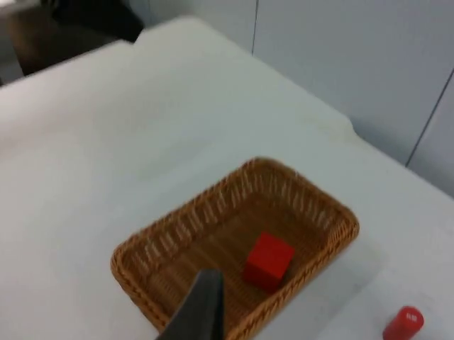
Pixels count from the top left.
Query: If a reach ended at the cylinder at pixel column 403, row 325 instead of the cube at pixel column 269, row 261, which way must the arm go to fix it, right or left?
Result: left
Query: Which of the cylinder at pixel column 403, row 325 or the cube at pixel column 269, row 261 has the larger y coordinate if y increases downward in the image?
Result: the cylinder
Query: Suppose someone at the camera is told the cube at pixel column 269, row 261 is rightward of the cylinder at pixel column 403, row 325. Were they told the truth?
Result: no
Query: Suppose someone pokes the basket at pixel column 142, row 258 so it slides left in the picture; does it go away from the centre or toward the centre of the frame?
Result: away from the centre
